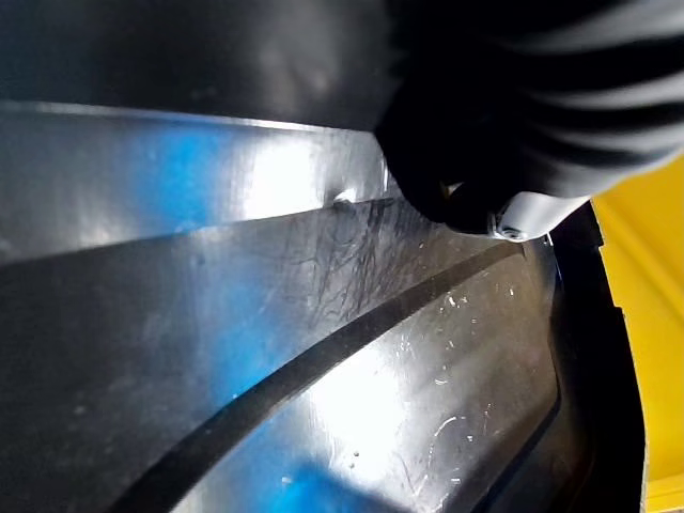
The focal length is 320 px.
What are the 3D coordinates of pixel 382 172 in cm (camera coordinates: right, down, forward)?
(0.7, -2.3, 8.0)

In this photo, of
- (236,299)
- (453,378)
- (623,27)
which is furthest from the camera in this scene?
(453,378)

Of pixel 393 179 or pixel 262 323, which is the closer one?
pixel 262 323

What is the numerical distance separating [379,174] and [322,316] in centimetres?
3.8

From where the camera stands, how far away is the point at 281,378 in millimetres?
65

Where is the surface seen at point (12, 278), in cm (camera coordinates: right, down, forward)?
(-4.3, 0.2, 4.0)

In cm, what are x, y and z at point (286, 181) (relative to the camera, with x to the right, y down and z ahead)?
(-1.3, -1.7, 6.4)

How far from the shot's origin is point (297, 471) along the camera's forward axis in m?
0.063

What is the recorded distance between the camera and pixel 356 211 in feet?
0.253

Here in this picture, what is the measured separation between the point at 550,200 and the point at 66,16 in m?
0.079

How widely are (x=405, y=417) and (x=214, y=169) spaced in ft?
0.256

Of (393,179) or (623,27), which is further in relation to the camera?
(393,179)

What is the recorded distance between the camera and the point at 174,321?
5.3 centimetres

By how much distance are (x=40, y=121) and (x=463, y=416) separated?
0.405 feet

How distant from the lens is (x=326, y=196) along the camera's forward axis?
7.1 cm

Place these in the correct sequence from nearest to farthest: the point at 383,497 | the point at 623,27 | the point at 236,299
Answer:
the point at 623,27
the point at 236,299
the point at 383,497

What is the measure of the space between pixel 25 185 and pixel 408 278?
3.15 inches

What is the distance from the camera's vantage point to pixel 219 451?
54mm

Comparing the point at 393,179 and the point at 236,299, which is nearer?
the point at 236,299

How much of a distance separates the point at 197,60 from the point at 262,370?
53 mm

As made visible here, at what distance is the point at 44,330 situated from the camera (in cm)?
4.3

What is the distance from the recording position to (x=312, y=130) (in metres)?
0.066

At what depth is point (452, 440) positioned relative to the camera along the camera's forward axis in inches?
4.04
